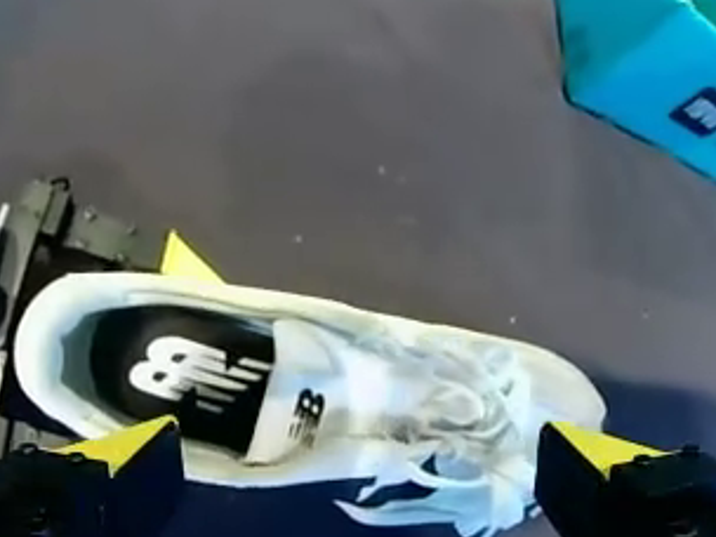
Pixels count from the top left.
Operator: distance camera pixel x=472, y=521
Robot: 20.3 cm
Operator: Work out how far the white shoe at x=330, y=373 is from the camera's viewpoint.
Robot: 16.4 cm
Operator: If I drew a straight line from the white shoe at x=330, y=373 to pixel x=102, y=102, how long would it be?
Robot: 22.1 cm
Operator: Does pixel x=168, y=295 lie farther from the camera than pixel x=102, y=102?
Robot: no
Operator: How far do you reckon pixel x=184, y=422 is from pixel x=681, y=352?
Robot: 37.5 cm
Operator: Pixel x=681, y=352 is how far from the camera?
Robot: 34.6 cm
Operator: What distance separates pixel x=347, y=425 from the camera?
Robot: 16.7 cm
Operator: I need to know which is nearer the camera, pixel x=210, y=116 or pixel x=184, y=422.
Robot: pixel x=184, y=422
